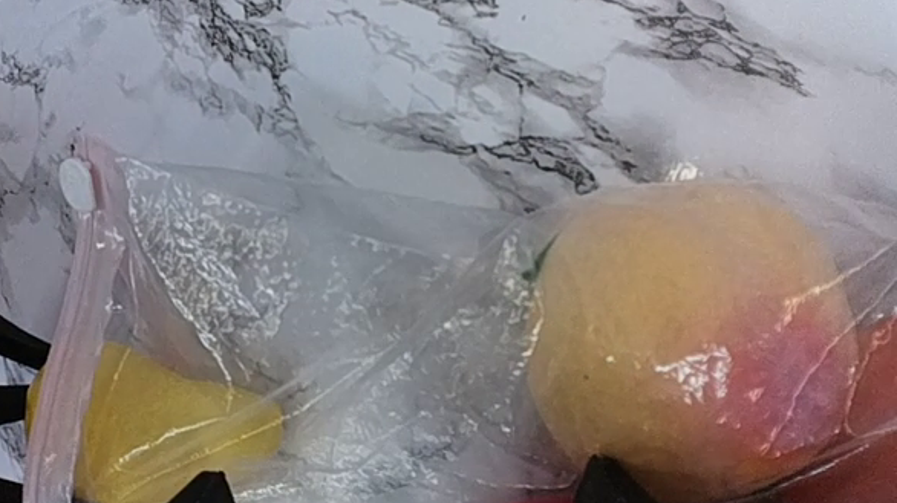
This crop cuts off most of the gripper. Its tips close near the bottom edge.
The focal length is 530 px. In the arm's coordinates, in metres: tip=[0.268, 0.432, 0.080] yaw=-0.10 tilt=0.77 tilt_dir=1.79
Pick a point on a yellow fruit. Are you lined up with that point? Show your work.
Yellow fruit: pixel (694, 358)
Spot straight below the gripper: (467, 445)
Gap right in the picture: about 0.055 m
Gap up in the picture: about 0.024 m
Picture right, in the arm's axes = (cos(yaw), sin(yaw)) = (cos(-0.10), sin(-0.10)) = (0.995, -0.100)
Picture up, in the arm's axes = (-sin(yaw), cos(yaw)) = (0.100, 0.995)
Move = gap right * picture right + gap up * picture up = 0.055 * (0.995, -0.100) + 0.024 * (0.100, 0.995) = (0.057, 0.018) m
New position = tip + move = (0.268, 0.432) + (0.057, 0.018) = (0.325, 0.450) m
Length of the move = sqrt(0.057^2 + 0.018^2) = 0.060 m
Lined up (within 0.02 m)? 0.060 >= 0.02, so no
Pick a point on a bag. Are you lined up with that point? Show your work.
Bag: pixel (392, 366)
Spot straight below the gripper: (467, 445)
Gap right in the picture: about -0.025 m
Gap up in the picture: about 0.026 m
Picture right, in the arm's axes = (cos(yaw), sin(yaw)) = (cos(-0.10), sin(-0.10)) = (0.995, -0.100)
Picture up, in the arm's axes = (-sin(yaw), cos(yaw)) = (0.100, 0.995)
Move = gap right * picture right + gap up * picture up = -0.025 * (0.995, -0.100) + 0.026 * (0.100, 0.995) = (-0.022, 0.028) m
New position = tip + move = (0.268, 0.432) + (-0.022, 0.028) = (0.246, 0.460) m
Length of the move = sqrt((-0.022)^2 + 0.028^2) = 0.036 m
Lined up (within 0.02 m)? 0.036 >= 0.02, so no
